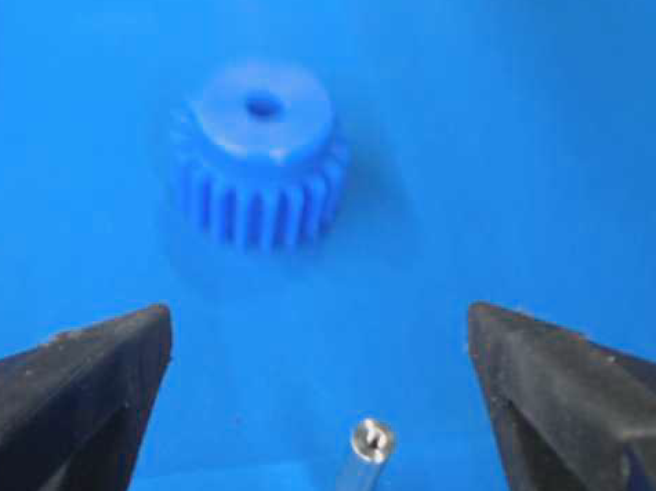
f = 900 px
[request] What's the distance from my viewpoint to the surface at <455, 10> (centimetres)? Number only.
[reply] 44.0
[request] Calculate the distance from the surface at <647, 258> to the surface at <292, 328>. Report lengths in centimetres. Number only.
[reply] 14.6
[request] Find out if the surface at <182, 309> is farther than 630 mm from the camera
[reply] Nope
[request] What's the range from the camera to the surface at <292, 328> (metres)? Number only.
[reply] 0.314
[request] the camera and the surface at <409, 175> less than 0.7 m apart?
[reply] Yep
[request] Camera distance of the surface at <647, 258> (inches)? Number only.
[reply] 13.9
